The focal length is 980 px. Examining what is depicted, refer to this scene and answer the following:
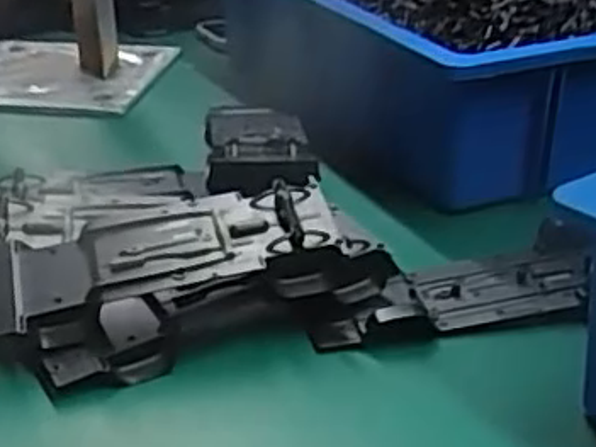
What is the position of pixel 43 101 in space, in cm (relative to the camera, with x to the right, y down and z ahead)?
(-23.0, -11.0, 89.9)

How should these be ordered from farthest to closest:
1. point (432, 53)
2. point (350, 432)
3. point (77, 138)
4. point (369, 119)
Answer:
point (77, 138) > point (369, 119) > point (432, 53) > point (350, 432)

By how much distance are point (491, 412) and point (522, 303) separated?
0.106 m

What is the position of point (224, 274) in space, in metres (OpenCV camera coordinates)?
(-0.039, 0.027, 0.518)

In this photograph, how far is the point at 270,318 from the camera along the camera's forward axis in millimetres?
532

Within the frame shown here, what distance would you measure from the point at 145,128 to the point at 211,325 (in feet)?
1.289

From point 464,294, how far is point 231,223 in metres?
0.139

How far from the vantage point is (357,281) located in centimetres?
55.5

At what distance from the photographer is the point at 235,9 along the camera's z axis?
0.938 meters

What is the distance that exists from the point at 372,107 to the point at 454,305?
0.666ft

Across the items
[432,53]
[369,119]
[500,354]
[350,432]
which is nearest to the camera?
[350,432]

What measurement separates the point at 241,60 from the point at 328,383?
52.6 cm

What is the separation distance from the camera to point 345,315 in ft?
1.765

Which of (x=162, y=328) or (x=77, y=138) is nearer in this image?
(x=162, y=328)

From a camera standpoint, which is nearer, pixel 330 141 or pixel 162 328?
pixel 162 328

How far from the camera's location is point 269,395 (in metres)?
0.488

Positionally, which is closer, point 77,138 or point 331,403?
point 331,403

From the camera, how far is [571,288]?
55.5cm

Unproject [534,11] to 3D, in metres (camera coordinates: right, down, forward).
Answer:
(0.190, -0.170, 0.808)

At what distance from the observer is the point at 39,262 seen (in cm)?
53.3

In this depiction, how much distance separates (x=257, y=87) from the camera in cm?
90.2

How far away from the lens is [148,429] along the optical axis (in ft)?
1.524

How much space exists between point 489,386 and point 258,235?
0.146 meters
